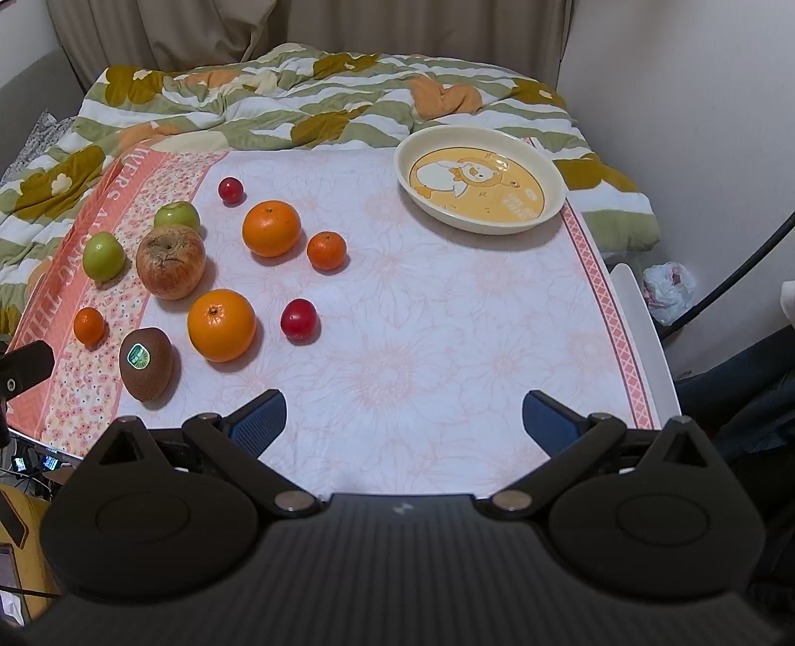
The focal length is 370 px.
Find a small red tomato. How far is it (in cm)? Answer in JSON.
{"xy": [299, 317], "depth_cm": 28.7}
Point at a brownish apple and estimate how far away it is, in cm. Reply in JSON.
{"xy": [169, 259], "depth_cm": 27.6}
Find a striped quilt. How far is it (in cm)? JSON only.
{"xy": [293, 97], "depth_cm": 92.4}
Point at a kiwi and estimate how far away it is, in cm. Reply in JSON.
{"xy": [144, 355], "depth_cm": 24.0}
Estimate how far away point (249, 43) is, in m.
1.086
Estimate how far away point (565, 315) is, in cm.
32.4
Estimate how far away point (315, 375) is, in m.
0.282
